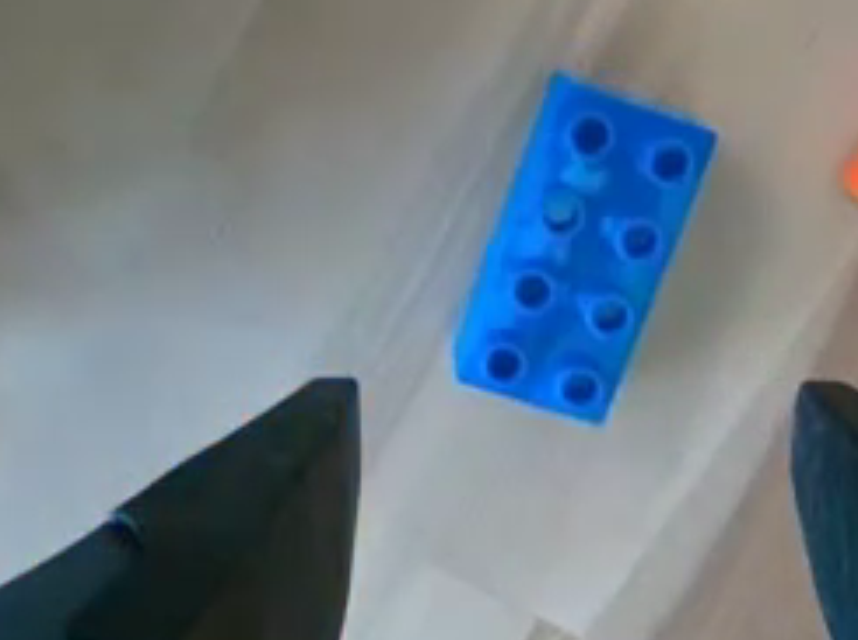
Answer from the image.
Q: Work out how long the blue studded brick at (586,250) is. [inches] Just the number.
A: 2.5
Q: Would you mind estimating how wide the blue studded brick at (586,250) is? [inches] Just the number.
A: 1.3
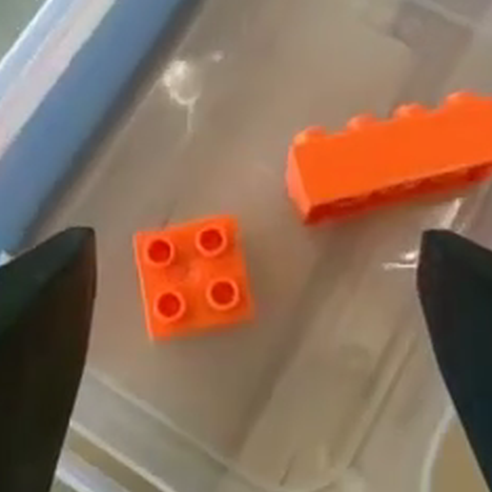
Q: Would you mind estimating how wide the small orange block at (192,276) is? [inches] Just the number.
A: 1.3
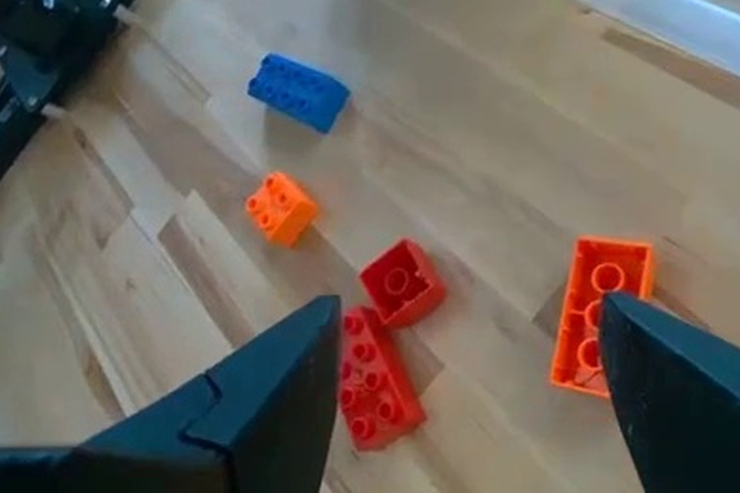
Q: Would you mind estimating how wide the small orange brick at (280,210) is? [inches] Just the number.
A: 1.5
